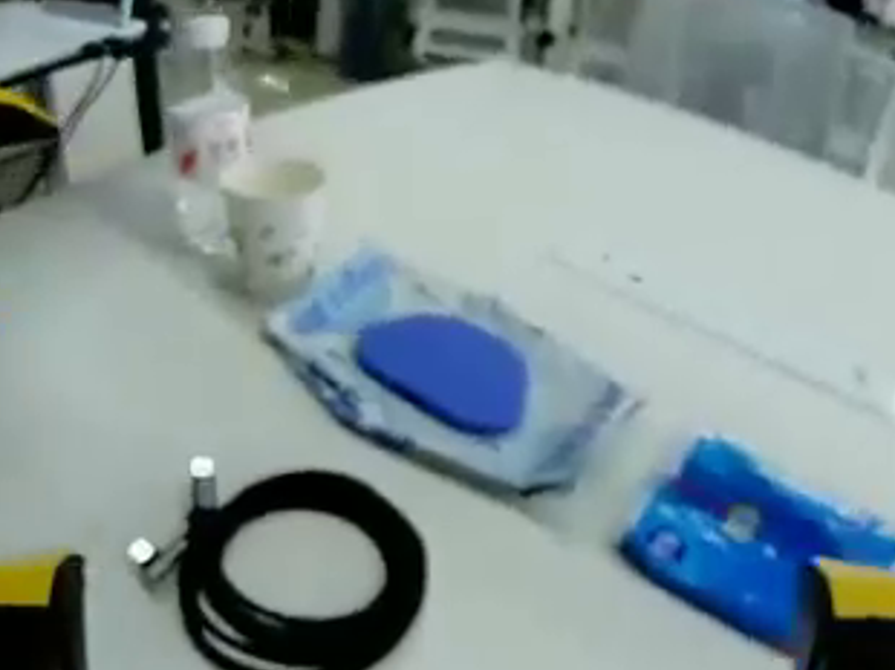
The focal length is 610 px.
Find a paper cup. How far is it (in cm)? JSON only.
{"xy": [284, 229], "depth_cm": 37.6}
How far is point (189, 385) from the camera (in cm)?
33.8
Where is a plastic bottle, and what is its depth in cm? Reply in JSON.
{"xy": [209, 114], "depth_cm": 39.9}
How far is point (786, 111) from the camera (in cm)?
101.0
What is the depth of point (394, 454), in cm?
30.9
